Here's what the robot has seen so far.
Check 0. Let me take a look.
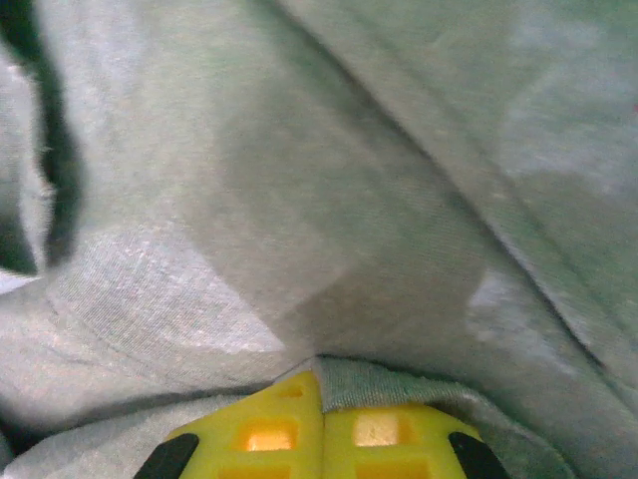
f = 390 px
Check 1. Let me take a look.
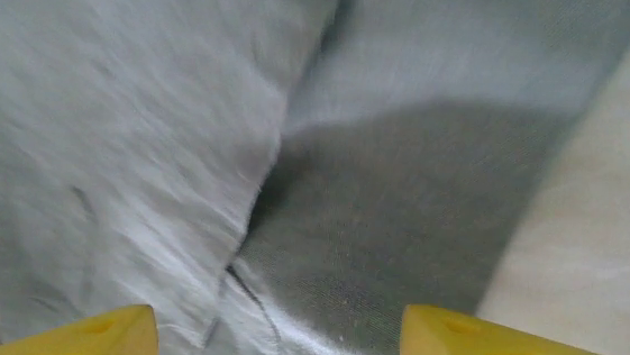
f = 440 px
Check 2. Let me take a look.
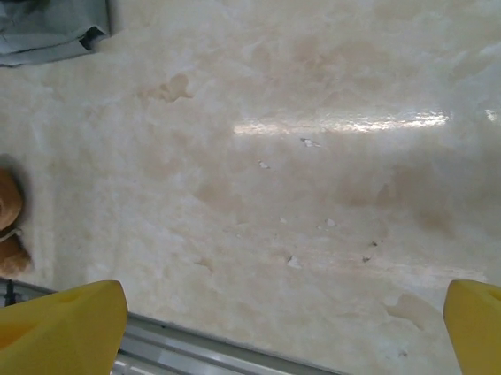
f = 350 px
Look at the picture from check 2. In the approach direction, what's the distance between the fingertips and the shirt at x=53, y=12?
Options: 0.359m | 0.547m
0.359m

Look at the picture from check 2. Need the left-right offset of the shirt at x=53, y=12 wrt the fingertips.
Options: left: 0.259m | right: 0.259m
left: 0.259m

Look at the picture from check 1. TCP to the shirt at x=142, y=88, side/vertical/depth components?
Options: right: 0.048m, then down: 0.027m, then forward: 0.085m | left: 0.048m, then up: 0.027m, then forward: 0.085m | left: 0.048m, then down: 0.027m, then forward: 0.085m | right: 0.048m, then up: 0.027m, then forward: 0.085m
left: 0.048m, then up: 0.027m, then forward: 0.085m

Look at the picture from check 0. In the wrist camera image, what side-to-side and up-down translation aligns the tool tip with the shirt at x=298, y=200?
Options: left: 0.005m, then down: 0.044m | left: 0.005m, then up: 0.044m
left: 0.005m, then up: 0.044m

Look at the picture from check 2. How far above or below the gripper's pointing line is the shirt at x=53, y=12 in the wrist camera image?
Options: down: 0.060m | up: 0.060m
up: 0.060m

